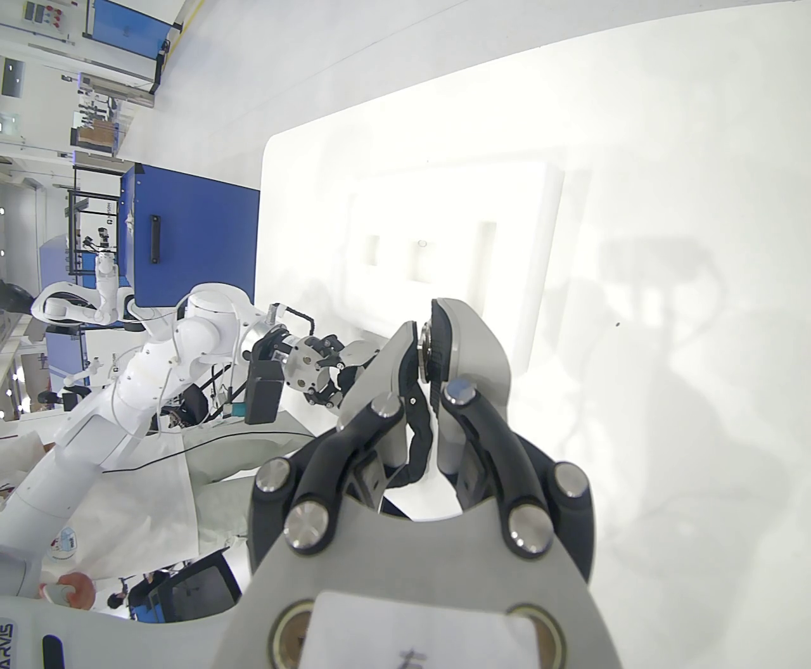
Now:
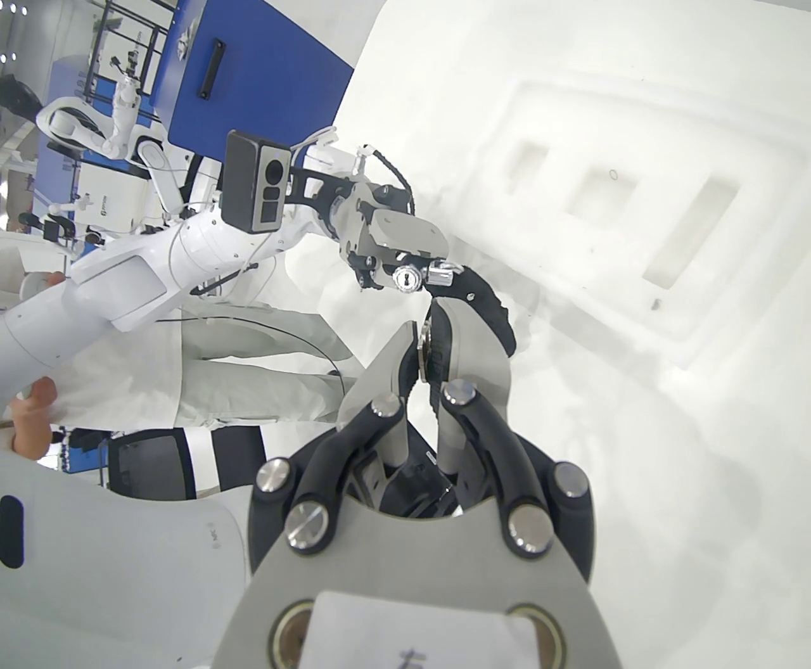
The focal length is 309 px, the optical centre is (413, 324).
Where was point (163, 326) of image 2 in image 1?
[169, 462]
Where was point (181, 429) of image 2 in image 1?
[220, 558]
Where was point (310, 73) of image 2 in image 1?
[238, 210]
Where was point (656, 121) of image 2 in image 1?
[436, 194]
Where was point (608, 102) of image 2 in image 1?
[406, 189]
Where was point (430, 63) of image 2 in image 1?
[303, 188]
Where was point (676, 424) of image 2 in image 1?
[543, 423]
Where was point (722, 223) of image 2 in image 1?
[496, 256]
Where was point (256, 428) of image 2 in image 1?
hidden
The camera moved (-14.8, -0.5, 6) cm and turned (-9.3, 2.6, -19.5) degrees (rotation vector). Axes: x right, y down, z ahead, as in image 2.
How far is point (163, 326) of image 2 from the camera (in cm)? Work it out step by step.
In image 1: (169, 462)
Lens distortion: too large to triangulate
Estimated depth ~ 74.5 cm
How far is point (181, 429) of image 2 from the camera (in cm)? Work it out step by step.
In image 1: (220, 558)
Lens distortion: too large to triangulate
Estimated depth ~ 129.4 cm
